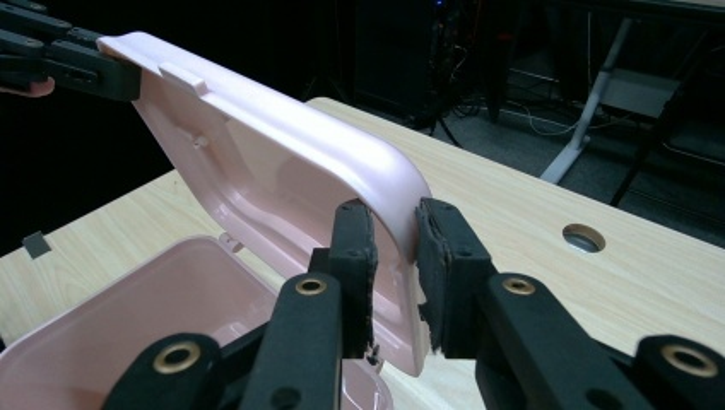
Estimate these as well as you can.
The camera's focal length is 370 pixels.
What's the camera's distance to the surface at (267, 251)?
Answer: Estimated at 28.7 centimeters.
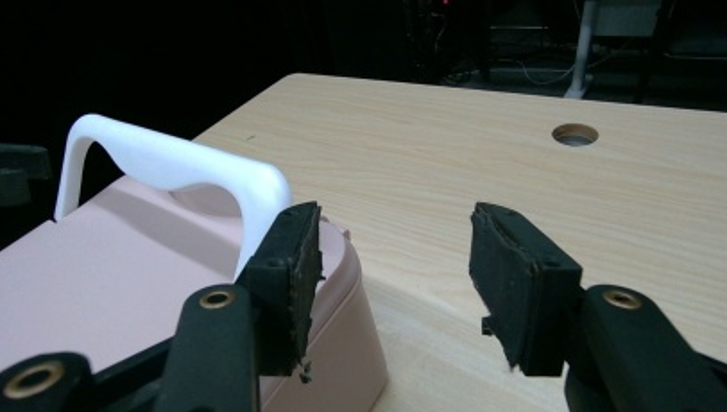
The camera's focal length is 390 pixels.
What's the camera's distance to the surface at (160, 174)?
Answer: Estimated at 19.6 centimeters.
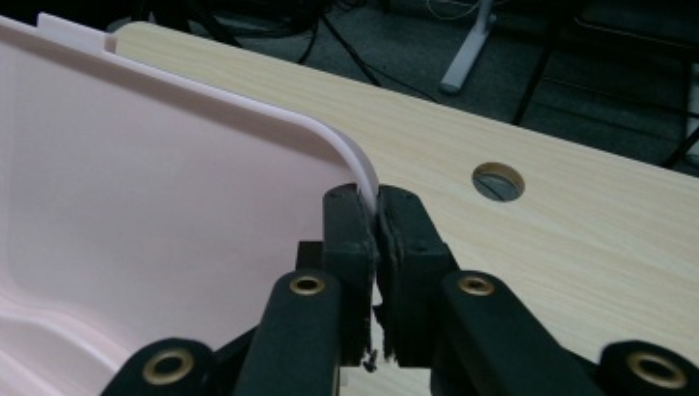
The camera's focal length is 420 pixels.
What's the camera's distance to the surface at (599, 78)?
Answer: Estimated at 149.6 centimeters.
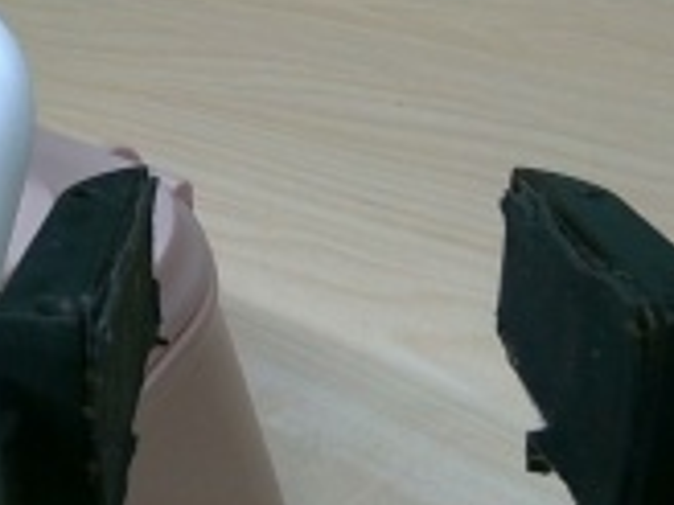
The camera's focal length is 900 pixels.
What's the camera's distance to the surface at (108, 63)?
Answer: Estimated at 47.7 centimeters.
